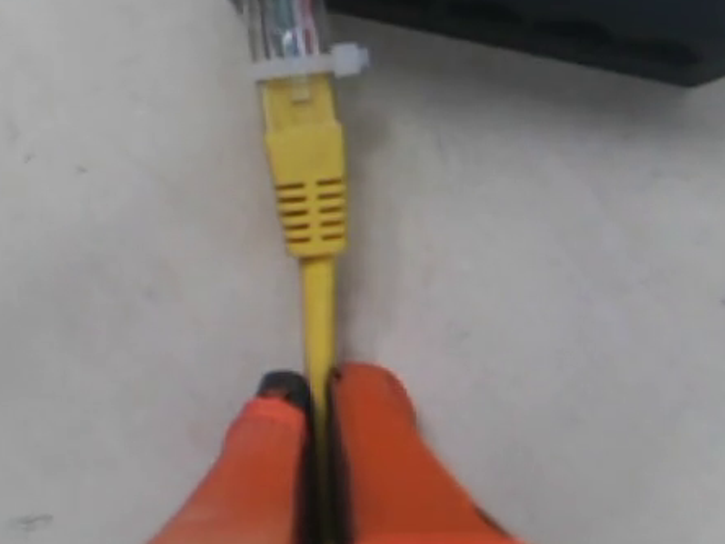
<question>quick check: point [714, 231] or the ribbed yellow boot at [304, 169] closer to cam?</question>
<answer>ribbed yellow boot at [304, 169]</answer>
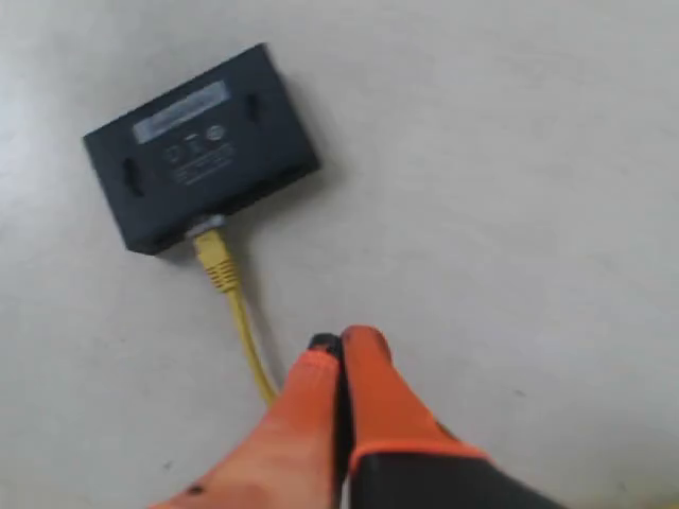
<question>quick check: the box at [202, 145] or point [370, 27] closer to cam?</question>
<answer>box at [202, 145]</answer>
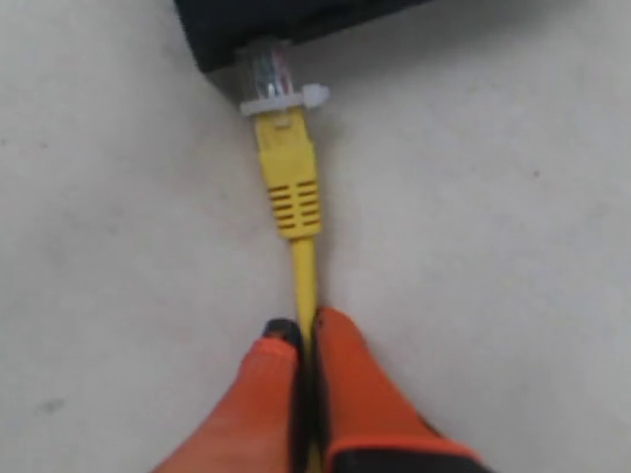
<question>quick check: point [335, 339] or point [482, 378] closer to cam?</question>
<answer>point [335, 339]</answer>
